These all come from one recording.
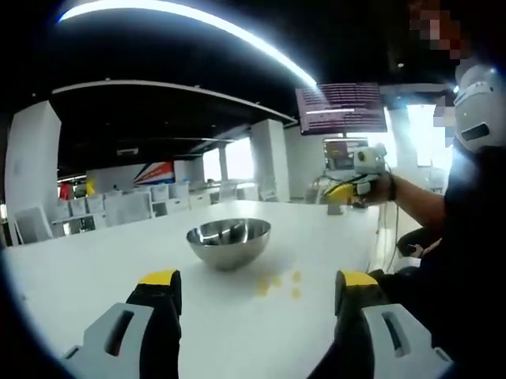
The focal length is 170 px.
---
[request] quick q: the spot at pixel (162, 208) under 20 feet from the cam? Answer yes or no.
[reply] yes
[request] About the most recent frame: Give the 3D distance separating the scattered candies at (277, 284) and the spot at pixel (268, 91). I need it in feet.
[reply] about 12.3 feet
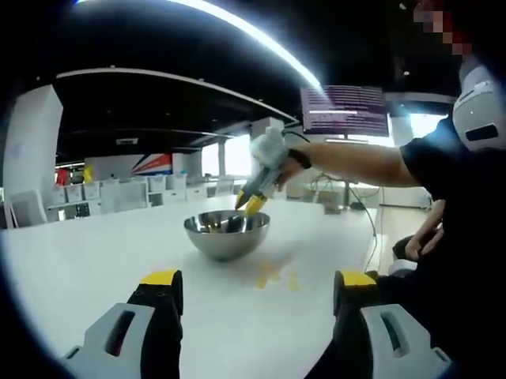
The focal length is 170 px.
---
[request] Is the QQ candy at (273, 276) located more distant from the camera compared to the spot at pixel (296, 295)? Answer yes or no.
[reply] yes
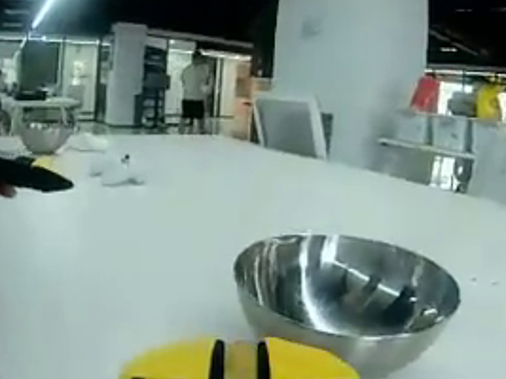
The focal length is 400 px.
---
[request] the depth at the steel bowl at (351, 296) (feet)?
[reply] about 1.2 feet
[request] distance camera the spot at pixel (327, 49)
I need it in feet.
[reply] about 10.5 feet
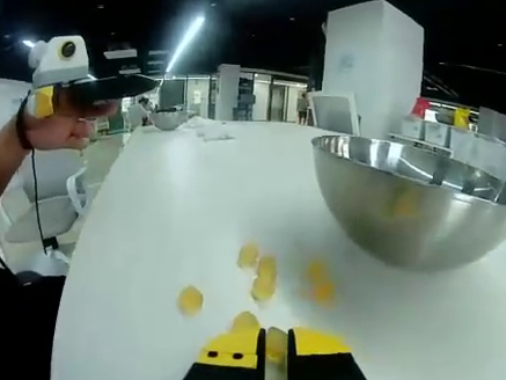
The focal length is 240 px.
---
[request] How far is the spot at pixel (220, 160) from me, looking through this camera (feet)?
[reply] about 1.7 feet
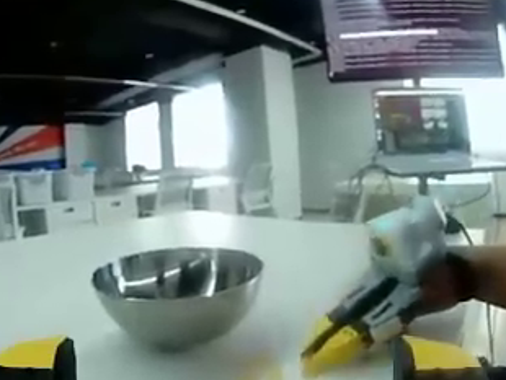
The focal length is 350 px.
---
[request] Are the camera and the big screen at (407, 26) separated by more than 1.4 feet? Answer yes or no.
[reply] yes
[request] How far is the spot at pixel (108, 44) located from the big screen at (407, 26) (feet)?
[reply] about 13.7 feet
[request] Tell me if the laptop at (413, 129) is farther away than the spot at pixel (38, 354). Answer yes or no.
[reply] yes
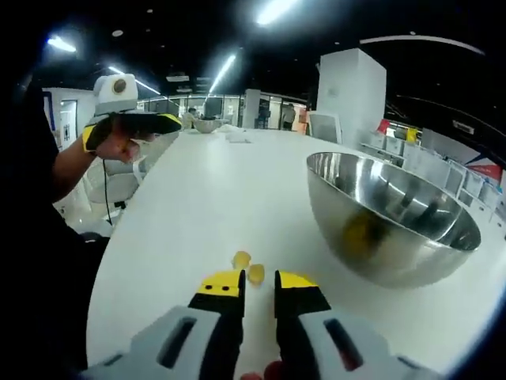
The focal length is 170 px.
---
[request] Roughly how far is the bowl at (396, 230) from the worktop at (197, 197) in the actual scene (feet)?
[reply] about 0.8 feet
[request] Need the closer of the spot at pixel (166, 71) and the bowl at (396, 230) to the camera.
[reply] the bowl at (396, 230)
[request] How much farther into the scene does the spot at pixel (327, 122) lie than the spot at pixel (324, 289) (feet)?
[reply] about 3.8 feet
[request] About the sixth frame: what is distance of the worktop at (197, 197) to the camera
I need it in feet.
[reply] about 0.8 feet
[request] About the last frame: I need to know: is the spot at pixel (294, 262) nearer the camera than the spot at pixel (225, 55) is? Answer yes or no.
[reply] yes
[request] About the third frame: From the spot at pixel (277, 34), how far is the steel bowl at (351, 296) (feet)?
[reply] about 12.1 feet
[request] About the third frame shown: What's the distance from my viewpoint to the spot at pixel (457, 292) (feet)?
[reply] about 1.0 feet
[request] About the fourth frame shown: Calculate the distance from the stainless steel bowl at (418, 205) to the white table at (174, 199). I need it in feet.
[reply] about 0.9 feet
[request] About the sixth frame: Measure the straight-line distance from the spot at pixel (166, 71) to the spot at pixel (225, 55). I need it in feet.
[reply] about 7.5 feet
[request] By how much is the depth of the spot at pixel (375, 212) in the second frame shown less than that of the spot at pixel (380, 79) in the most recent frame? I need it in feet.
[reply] 5.1 feet
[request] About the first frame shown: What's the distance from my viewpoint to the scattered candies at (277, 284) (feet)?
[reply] about 0.9 feet
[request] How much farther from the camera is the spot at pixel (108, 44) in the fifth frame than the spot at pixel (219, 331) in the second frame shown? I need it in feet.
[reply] 12.7 feet
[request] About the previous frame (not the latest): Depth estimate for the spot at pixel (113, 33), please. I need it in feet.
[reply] about 12.3 feet
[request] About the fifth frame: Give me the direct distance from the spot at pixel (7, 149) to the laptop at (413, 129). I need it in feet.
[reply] about 23.0 feet
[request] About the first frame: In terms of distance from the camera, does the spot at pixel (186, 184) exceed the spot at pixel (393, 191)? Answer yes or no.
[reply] yes
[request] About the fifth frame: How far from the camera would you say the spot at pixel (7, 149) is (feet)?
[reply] about 18.1 feet
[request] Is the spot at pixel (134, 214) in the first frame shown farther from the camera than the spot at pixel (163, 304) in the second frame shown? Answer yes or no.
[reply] yes
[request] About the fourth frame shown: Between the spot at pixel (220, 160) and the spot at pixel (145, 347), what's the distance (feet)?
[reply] about 1.4 feet
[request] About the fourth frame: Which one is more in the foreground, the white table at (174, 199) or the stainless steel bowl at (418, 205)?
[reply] the stainless steel bowl
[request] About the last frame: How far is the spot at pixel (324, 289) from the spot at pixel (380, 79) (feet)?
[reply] about 13.1 feet
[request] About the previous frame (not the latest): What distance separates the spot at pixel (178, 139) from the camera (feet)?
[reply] about 18.3 feet
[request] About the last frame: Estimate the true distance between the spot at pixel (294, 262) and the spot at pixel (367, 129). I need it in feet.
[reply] about 10.7 feet
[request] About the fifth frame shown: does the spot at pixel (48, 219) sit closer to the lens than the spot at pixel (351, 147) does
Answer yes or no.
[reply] yes
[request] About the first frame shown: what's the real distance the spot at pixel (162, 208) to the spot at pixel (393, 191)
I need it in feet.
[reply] about 8.6 feet
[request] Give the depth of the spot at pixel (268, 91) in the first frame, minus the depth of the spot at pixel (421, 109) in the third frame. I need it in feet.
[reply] 1.6 feet
